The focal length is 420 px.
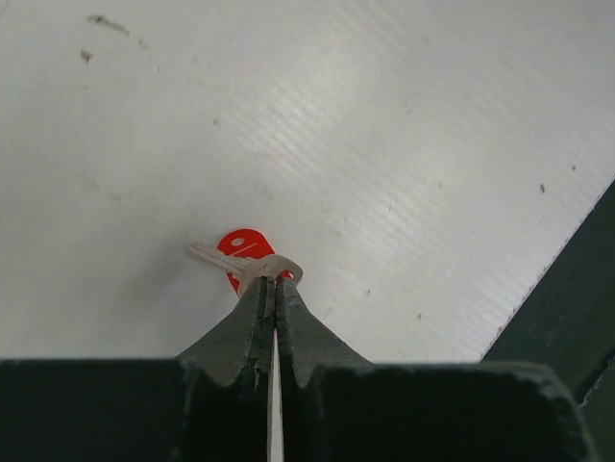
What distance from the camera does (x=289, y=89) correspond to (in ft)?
0.611

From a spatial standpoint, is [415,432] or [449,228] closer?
[415,432]

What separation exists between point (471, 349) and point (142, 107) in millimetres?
193

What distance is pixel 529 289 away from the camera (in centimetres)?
21.2

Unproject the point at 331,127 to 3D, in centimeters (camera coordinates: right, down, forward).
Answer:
(1.0, -4.7, 19.1)

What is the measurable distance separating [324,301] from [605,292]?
14.4cm

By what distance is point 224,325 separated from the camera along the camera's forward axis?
0.315ft

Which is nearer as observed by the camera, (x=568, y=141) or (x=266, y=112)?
(x=266, y=112)

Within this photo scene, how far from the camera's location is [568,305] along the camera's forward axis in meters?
0.216

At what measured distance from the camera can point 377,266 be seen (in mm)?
200

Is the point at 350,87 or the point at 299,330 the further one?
the point at 350,87

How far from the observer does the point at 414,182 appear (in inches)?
7.81

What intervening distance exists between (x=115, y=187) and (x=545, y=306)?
0.214m

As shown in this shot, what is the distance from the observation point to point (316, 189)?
192 millimetres

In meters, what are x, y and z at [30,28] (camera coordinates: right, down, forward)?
(-0.118, -0.086, 0.169)

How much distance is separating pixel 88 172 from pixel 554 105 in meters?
0.218

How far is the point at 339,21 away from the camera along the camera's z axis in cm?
18.7
